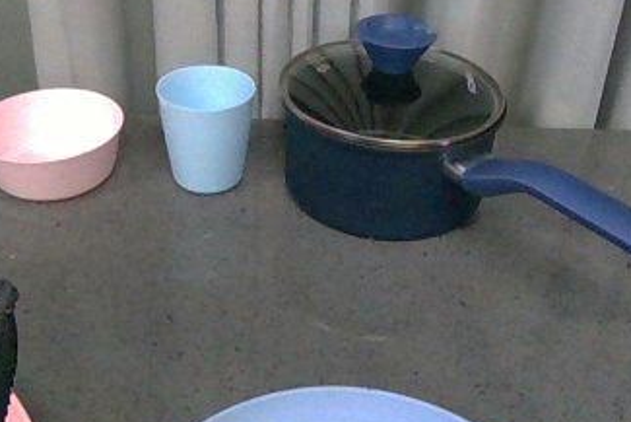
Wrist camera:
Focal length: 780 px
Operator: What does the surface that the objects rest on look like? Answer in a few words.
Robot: A dark grey, speckled surface
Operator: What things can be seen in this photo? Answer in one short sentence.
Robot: There is a pink bowl, a light blue cup, a dark blue pot with a glass lid, and part of a light blue rounded item, with a curtain behind.
Operator: Say whether the dark blue lidded pot seen at (391,139) is less than 0.19 m from the pincer tips. (Y/N)
Robot: N
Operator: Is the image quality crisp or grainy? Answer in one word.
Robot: Grainy
